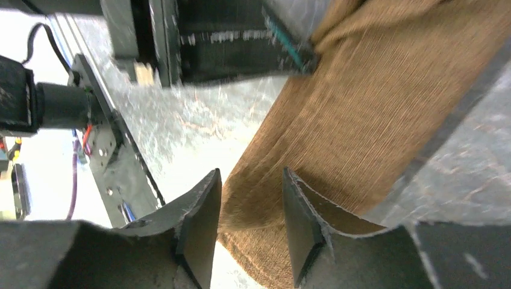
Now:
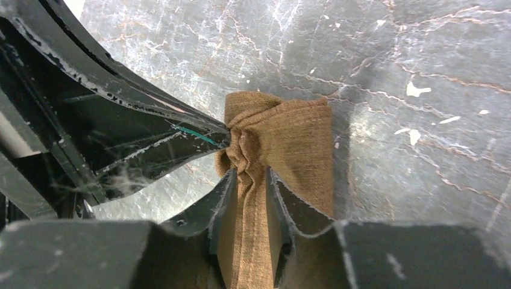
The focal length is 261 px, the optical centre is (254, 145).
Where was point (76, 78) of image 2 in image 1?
out of view
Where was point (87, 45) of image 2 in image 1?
out of view
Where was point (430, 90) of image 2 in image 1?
out of view
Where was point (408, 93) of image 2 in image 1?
out of view
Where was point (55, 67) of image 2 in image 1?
out of view
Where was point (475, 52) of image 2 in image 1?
out of view
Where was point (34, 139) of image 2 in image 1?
out of view
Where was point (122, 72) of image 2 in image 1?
out of view
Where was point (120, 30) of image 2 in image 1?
out of view
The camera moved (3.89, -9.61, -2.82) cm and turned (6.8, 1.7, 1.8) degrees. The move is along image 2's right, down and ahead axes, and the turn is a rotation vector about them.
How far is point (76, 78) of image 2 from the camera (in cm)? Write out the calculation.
Match in image 1: out of view, so can't triangulate
Depth by eye ~ 9.6 cm
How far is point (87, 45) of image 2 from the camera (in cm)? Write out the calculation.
Match in image 1: out of view, so can't triangulate
Depth by eye ~ 11.6 cm
